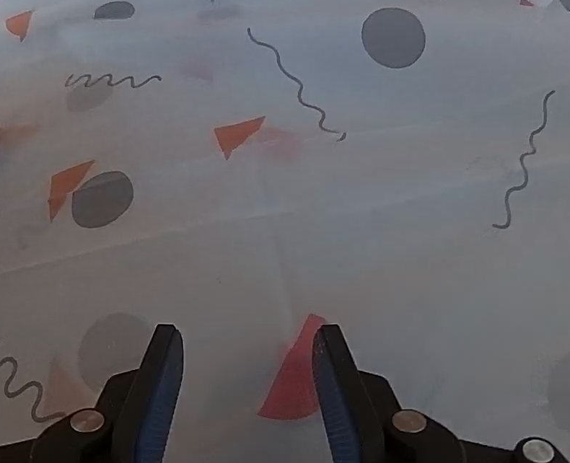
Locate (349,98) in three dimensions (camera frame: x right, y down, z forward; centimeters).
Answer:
(3.2, -6.5, 21.0)

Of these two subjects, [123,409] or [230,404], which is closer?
[123,409]

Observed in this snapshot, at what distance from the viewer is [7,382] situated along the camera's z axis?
0.14 m

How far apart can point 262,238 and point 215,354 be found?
0.05 meters

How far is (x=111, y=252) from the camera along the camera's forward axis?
17.0 centimetres

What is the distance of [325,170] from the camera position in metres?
0.19

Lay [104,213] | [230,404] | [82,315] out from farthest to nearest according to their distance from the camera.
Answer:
[104,213] → [82,315] → [230,404]

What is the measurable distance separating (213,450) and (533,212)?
0.15m

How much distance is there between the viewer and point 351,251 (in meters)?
0.16

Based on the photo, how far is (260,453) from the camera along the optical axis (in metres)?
0.12

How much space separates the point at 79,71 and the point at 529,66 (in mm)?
263

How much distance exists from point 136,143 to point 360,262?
123 mm

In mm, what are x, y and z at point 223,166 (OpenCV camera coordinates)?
(-27, -29, 192)

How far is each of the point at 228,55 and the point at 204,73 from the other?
1.8 centimetres

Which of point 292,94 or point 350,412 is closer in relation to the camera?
point 350,412

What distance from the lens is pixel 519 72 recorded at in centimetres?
18.4

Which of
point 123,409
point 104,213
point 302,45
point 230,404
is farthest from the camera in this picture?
point 302,45

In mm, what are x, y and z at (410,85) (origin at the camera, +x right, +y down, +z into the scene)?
(62, -70, 202)

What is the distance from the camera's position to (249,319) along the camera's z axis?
150mm

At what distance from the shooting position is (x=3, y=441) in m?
0.12

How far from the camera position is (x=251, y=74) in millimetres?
226

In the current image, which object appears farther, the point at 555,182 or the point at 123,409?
the point at 555,182

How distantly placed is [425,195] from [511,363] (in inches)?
2.95
